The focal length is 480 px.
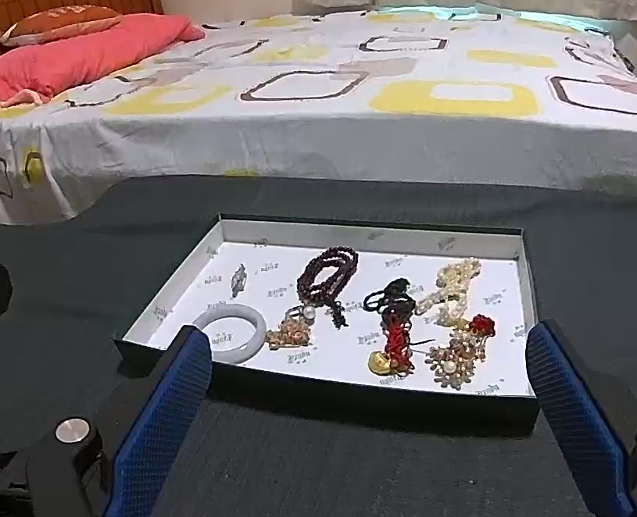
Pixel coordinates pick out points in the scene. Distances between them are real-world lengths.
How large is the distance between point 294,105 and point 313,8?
141.6 cm

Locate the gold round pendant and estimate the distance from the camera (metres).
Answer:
(383,363), 0.364 metres

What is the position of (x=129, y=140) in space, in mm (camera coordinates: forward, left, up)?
(818, 353, 209)

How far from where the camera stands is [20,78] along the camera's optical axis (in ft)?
3.791

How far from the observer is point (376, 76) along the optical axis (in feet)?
2.809

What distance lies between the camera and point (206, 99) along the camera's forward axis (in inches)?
34.00

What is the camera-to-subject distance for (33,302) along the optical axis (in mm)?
474

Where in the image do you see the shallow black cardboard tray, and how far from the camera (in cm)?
(332, 398), 32.0 cm

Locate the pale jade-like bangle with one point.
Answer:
(232, 332)

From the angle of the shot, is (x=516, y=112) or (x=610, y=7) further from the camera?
(x=610, y=7)

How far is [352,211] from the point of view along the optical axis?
23.39 inches

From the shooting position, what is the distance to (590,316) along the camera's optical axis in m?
0.373

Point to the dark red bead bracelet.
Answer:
(328, 275)

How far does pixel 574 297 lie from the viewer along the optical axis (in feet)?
1.305

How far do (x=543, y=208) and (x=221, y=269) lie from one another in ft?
1.286

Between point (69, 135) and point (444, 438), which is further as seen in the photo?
point (69, 135)

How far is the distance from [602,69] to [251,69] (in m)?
0.831

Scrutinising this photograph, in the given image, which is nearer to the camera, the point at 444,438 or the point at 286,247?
the point at 444,438

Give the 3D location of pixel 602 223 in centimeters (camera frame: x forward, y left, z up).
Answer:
(50.2, -33.8, 3.5)

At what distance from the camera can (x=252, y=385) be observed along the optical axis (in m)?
0.340

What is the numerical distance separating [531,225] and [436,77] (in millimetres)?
411
